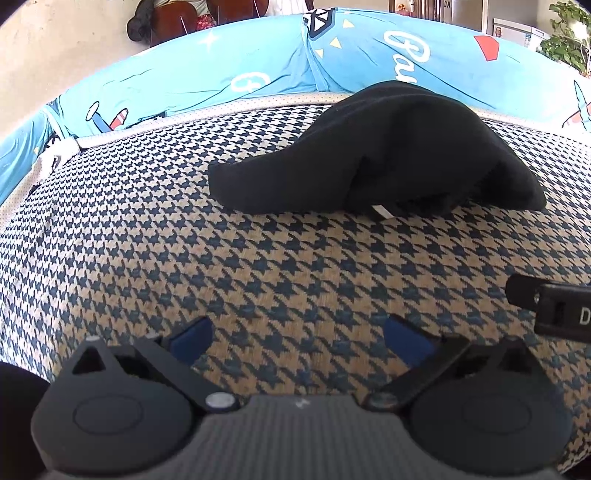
- Taking depth into account, what's the distance between point (224, 32) and point (247, 52)?
[A] 0.034 m
[B] 0.071 m
- [B]
- What distance is point (224, 32) from the camera at?
[A] 1.115 m
[B] 0.220 m
[C] 0.650 m
[D] 0.378 m
- [D]
- Which would the camera see as farther away: point (324, 357) or point (441, 60)?
[A] point (441, 60)
[B] point (324, 357)
- [A]
- Say which is more distant from the camera: point (248, 326) or point (247, 52).
[A] point (248, 326)
[B] point (247, 52)
- [B]
- Estimate the distance from the camera to point (411, 32).
[A] 0.191 m
[B] 1.063 m
[C] 0.338 m
[D] 0.599 m
- [C]
- please estimate depth for point (177, 140)
[A] 0.176 m
[B] 0.396 m
[C] 0.264 m
[D] 0.117 m
- [B]
- Q: distance between point (177, 140) and point (248, 326)?
[A] 0.249 m
[B] 0.361 m
- [B]
